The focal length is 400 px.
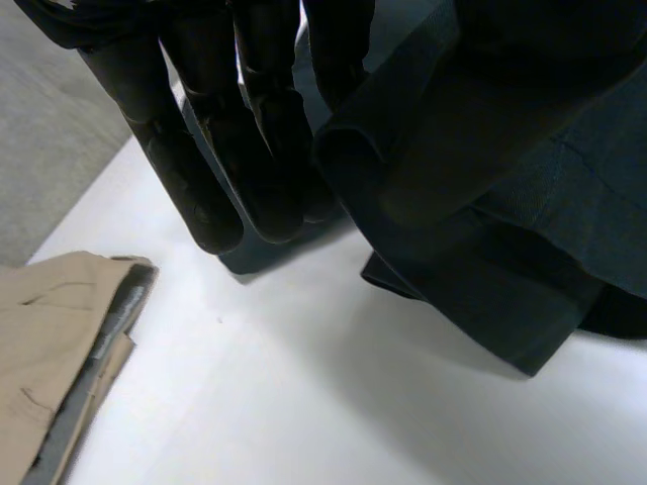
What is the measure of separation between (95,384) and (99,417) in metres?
0.025

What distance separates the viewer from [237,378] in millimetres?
253

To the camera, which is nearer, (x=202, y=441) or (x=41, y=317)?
(x=202, y=441)

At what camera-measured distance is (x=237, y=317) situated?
28.4cm

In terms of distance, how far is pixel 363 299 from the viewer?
23.7 centimetres

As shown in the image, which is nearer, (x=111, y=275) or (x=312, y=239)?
(x=312, y=239)

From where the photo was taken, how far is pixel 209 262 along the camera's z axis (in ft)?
1.123

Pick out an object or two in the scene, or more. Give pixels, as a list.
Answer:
- dark cloth [526, 232]

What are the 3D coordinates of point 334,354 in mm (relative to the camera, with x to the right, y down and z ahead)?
(5, 62, 227)

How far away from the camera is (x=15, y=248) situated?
0.619 m

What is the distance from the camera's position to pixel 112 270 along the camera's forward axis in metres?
0.358

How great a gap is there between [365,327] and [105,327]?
24.8 cm

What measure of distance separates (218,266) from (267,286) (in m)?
0.067

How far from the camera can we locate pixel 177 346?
0.991ft

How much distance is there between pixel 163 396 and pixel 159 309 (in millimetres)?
87

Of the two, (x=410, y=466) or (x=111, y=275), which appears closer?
(x=410, y=466)

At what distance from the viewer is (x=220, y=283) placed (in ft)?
1.037

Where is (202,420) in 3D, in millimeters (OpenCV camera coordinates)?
(-76, 110, 247)
